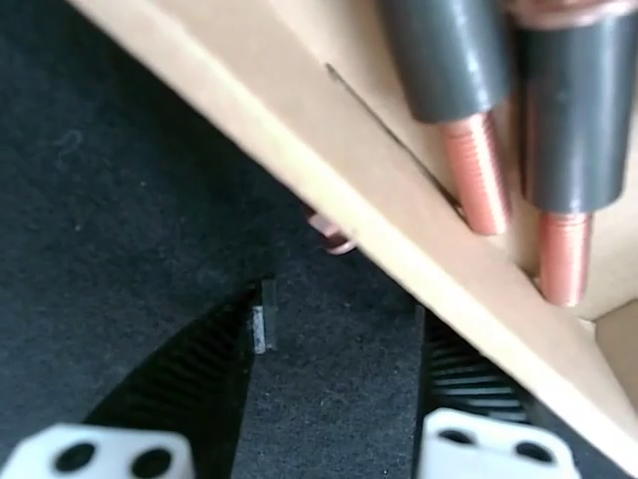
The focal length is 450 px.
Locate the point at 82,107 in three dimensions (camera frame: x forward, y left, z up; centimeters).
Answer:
(10.8, 5.4, 3.0)

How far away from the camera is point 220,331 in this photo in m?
0.10

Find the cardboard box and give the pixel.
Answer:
(329, 150)

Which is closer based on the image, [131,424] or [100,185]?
[131,424]

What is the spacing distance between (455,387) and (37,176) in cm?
11.1

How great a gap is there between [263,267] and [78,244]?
0.05 m

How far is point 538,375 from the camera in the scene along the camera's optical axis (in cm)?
8.5

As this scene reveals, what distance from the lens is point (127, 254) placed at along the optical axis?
0.13 metres

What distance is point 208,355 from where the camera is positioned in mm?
98

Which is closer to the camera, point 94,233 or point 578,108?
point 578,108

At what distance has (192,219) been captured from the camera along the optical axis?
0.12m

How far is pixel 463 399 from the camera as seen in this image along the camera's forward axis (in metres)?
0.08

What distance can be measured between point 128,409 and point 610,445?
0.10m

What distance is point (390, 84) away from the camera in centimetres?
9.1

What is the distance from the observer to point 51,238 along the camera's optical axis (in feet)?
0.42

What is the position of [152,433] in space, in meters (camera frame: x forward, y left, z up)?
(0.075, 0.026, -0.033)

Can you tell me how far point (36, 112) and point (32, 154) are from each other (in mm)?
11
